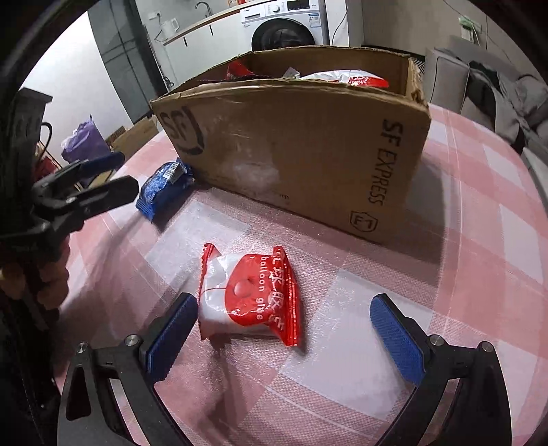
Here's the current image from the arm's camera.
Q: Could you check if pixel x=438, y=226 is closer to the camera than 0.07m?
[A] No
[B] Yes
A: [A] No
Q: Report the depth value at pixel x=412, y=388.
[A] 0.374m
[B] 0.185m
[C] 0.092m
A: [C] 0.092m
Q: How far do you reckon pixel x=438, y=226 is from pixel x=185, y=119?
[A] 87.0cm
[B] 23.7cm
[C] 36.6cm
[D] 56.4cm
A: [B] 23.7cm
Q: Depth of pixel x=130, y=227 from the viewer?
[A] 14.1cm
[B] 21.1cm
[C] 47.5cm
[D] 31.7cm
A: [B] 21.1cm
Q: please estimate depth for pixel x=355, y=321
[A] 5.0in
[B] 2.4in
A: [A] 5.0in
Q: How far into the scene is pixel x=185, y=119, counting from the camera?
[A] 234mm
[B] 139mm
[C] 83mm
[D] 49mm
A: [B] 139mm
